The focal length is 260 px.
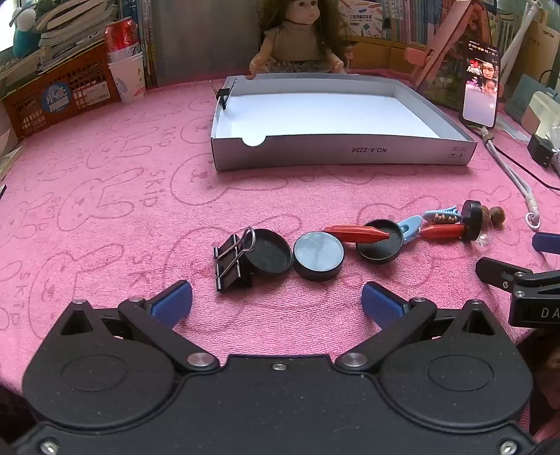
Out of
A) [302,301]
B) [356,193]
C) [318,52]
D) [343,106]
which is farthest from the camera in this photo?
[318,52]

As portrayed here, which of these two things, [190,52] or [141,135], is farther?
[190,52]

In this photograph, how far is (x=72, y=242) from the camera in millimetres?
180

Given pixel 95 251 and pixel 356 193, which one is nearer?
pixel 95 251

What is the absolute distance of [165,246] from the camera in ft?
0.59

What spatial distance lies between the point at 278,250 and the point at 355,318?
0.06m

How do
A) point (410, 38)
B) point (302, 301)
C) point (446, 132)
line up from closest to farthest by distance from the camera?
point (302, 301)
point (446, 132)
point (410, 38)

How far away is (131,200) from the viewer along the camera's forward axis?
216 millimetres

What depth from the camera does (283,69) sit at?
456mm

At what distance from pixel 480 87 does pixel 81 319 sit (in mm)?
571

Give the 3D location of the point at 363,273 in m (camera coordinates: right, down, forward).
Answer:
(0.056, 0.035, 0.165)

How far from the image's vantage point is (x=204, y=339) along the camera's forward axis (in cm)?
13.5

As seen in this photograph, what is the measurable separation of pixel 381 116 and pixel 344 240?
0.841ft

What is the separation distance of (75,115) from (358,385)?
70.1 cm

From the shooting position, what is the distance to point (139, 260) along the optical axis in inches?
6.74

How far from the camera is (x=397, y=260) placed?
0.564ft

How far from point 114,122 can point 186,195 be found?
0.28m

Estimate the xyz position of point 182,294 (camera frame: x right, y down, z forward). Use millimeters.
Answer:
(-52, 40, 132)

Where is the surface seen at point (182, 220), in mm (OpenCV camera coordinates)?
(-77, 0, 198)

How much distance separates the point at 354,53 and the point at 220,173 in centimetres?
49.3

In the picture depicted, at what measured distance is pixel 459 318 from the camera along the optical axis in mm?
66

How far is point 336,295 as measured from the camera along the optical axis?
0.509 feet

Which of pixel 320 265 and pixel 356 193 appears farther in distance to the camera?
pixel 356 193
